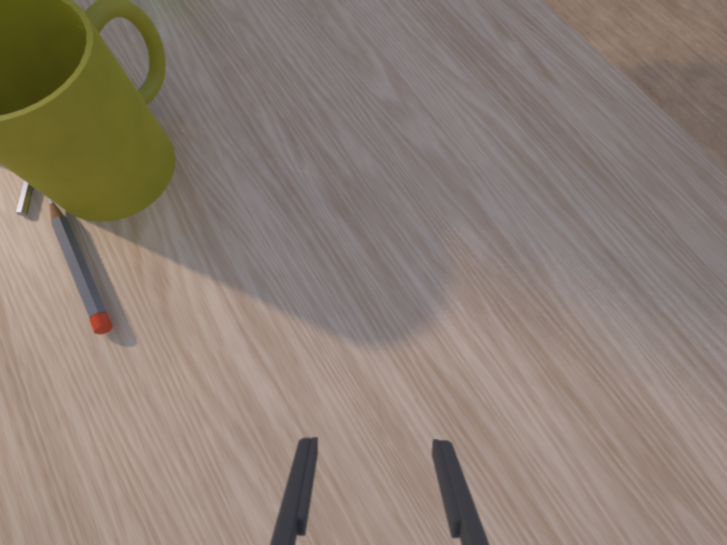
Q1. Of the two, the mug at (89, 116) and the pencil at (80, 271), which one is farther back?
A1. The pencil, I'd say.

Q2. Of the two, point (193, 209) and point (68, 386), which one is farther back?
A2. Point (193, 209), I'd say.

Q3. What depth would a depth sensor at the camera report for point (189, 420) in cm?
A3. Around 23.1 centimeters.

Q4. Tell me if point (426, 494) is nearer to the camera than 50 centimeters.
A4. Yes.

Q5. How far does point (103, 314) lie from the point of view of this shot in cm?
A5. Close to 24.2 centimeters.

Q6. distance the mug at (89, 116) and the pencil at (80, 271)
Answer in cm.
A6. I'd say 9.5 centimeters.

